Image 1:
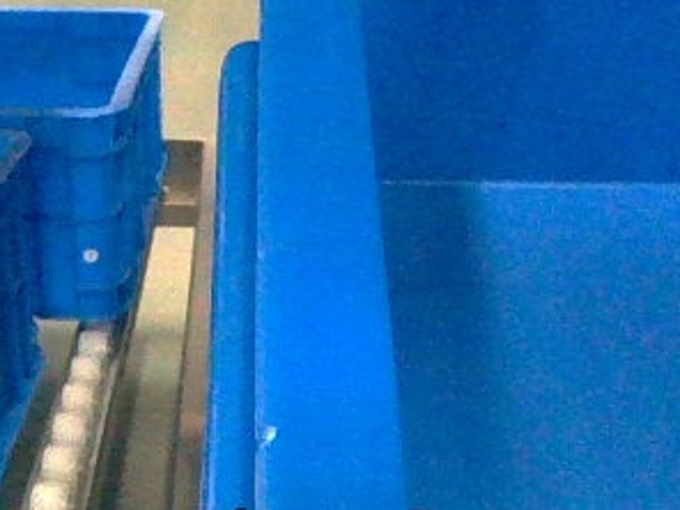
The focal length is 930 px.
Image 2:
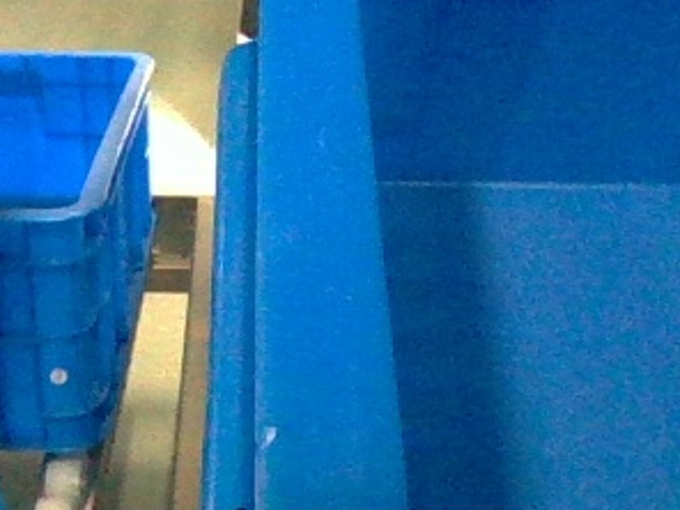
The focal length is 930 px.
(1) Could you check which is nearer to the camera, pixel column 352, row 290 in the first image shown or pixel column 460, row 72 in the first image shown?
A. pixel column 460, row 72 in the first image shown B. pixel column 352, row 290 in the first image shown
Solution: B
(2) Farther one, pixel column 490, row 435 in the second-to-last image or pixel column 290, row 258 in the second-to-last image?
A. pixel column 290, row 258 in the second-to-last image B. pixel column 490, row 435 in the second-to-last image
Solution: B
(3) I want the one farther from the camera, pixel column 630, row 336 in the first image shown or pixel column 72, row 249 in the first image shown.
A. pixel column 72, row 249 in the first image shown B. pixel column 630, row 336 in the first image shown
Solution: A
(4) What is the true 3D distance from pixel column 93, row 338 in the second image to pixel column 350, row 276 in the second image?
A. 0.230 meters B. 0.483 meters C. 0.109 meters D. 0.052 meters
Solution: B
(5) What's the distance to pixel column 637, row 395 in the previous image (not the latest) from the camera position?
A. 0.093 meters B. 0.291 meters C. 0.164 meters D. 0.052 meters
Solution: B
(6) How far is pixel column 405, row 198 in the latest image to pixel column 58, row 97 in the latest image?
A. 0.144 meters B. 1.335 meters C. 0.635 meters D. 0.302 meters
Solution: C
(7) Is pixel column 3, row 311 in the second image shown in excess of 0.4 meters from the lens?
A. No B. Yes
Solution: B
